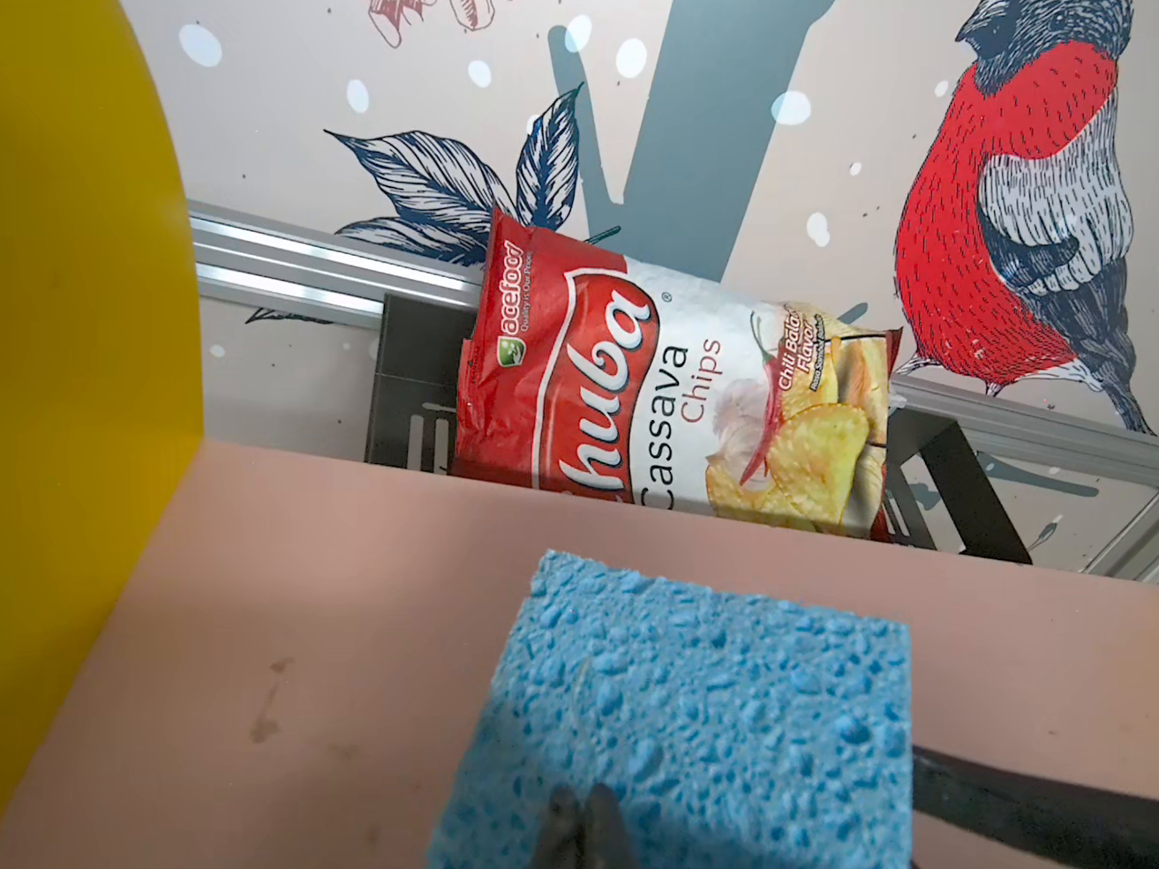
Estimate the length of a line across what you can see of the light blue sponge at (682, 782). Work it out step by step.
Real size ≈ 7.6 cm
Edge pixels: (455, 782), (912, 782)
Apparent size = 912 - 455 = 457 px
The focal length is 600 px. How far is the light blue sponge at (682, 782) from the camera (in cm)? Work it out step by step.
Distance = focal length × real size / apparent size = 600 × 7.6 / 457 = 10.0 cm
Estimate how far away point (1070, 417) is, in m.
0.496
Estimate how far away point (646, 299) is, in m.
0.299
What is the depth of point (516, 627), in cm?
12.2
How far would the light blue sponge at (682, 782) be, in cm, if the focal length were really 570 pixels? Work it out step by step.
Distance = focal length × real size / apparent size = 570 × 7.6 / 457 = 9.5 cm
